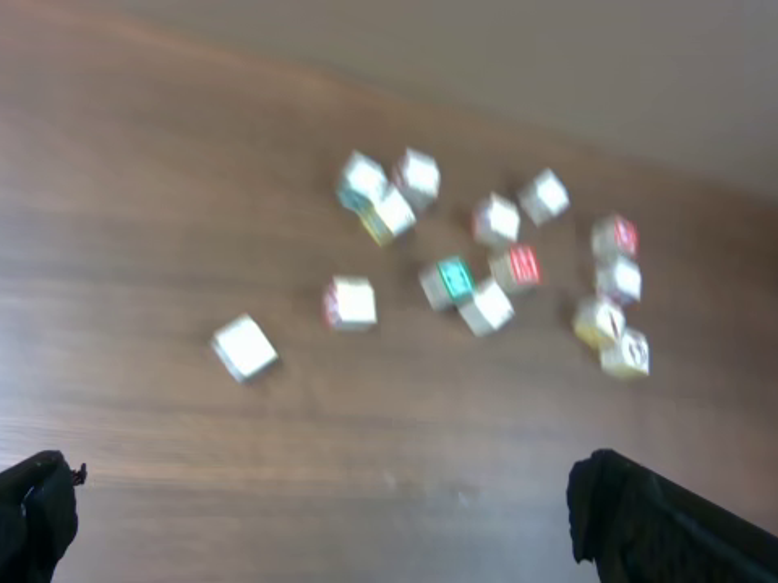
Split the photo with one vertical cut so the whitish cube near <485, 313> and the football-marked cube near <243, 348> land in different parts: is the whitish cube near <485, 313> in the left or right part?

right

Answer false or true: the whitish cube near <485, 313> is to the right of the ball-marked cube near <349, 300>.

true

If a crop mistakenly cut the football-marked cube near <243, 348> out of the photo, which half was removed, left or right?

left

